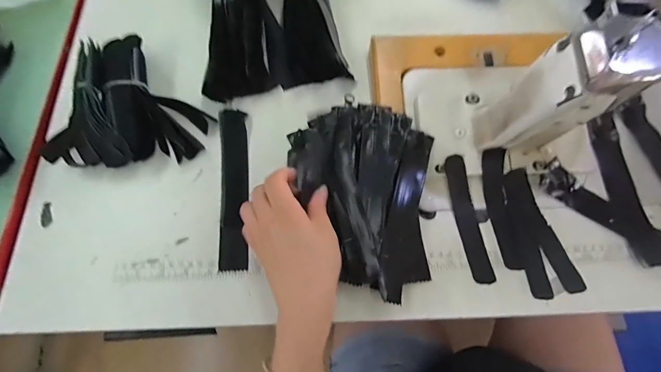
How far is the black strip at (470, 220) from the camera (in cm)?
40.7
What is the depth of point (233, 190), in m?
0.422
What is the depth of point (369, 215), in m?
0.369
